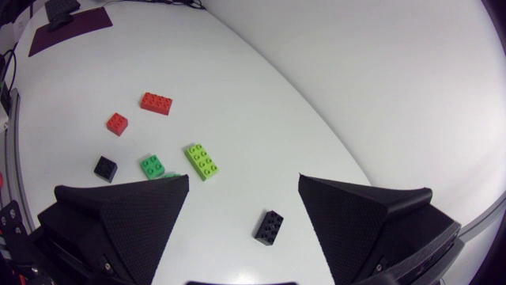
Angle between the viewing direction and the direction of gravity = 44 deg
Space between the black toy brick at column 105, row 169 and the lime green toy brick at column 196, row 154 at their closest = 5.0 inches
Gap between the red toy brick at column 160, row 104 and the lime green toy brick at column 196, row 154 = 3.5 inches
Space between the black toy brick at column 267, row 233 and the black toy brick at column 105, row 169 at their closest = 10.2 inches
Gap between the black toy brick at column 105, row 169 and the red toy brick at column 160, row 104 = 5.3 inches
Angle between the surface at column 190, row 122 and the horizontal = 0 deg
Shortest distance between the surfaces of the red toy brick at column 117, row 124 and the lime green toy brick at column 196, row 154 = 4.8 inches
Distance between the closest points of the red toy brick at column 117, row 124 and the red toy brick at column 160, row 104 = 2.0 inches
